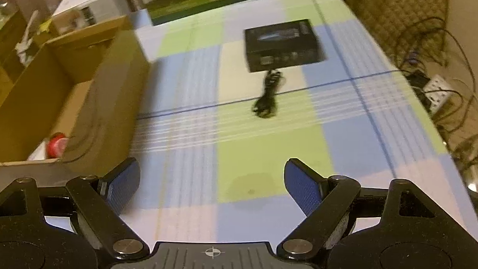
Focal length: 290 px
How far does the black box seen at [282, 50] extend at its longest, in cm?

Approximately 12.5 centimetres.

How far does the black box seen at [282, 50] lie from the point of view of this shot, in cm?

Approximately 46.6 centimetres.

